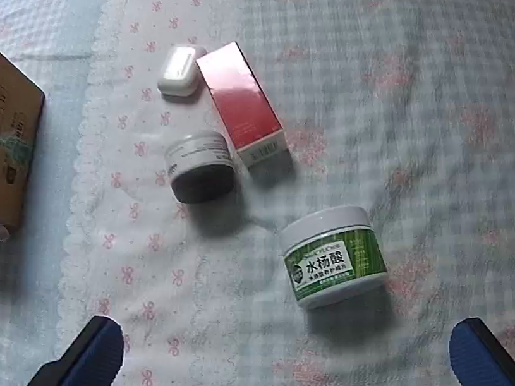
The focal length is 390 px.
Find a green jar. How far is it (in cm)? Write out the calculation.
Location: (335, 265)
Endpoints: (286, 271), (378, 240)
Span in the image = sqrt((378 - 286)**2 + (271 - 240)**2) = 97 px
Actual span ~ 6.7 cm
Distance = focal length * actual span / span in the image = 390 * 6.7 / 97 = 26.9 cm
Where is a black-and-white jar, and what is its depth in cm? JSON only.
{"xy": [200, 166], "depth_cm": 29.3}
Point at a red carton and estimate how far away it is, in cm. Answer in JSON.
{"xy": [242, 105], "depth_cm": 31.2}
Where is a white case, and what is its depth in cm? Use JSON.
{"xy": [178, 71], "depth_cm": 35.1}
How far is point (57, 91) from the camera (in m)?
0.38
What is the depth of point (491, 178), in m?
0.32
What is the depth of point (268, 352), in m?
0.29
